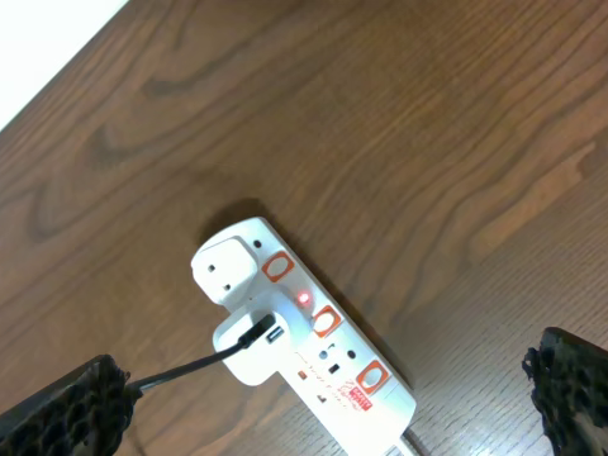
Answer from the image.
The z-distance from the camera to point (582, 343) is 82 mm.
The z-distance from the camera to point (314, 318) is 309 mm.
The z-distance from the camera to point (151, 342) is 363 mm.
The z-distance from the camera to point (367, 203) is 331 mm.
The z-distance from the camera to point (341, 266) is 334 mm.
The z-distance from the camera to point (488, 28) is 313 mm.
